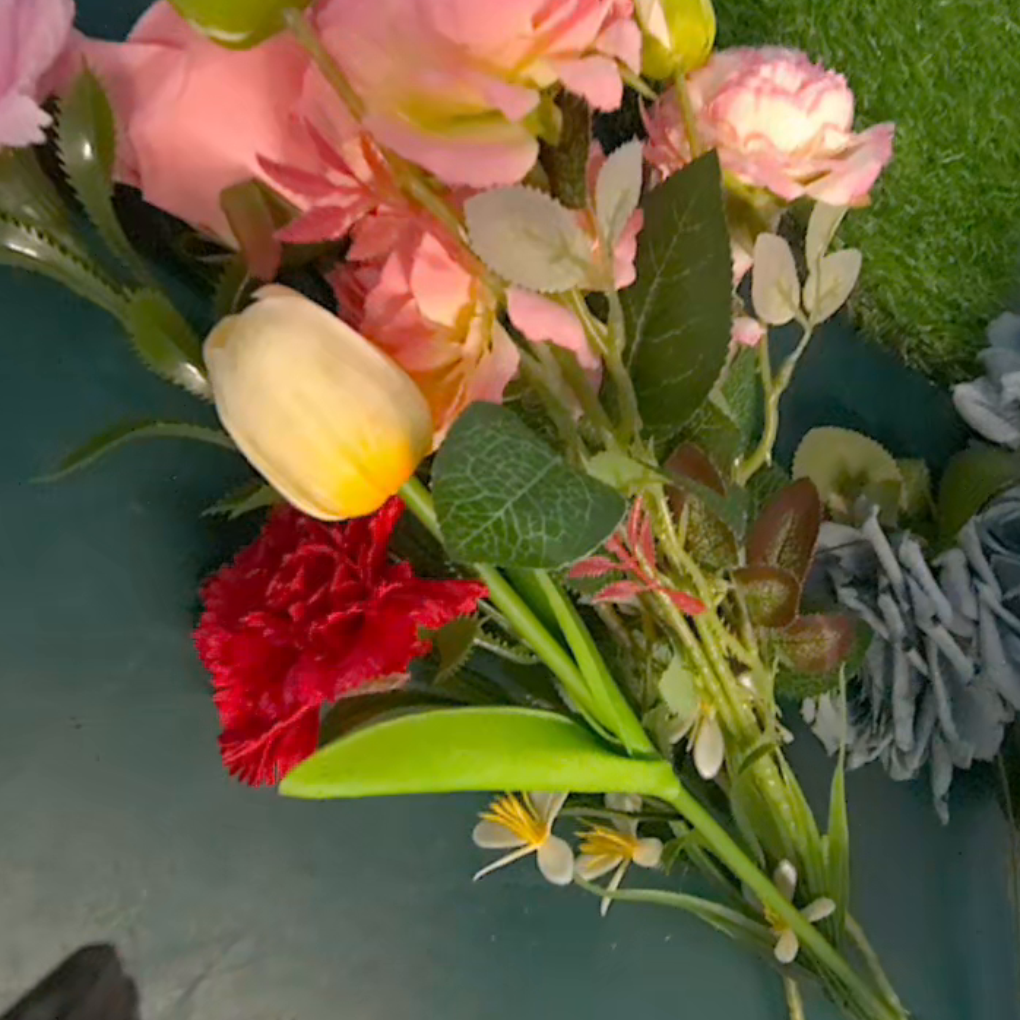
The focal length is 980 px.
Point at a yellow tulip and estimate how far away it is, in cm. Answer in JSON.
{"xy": [316, 399], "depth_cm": 17.5}
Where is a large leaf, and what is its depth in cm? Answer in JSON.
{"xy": [520, 509], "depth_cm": 17.6}
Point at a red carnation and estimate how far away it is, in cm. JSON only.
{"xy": [316, 624], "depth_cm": 19.5}
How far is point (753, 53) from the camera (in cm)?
25.4
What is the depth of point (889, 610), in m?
0.299
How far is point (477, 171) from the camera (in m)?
0.172
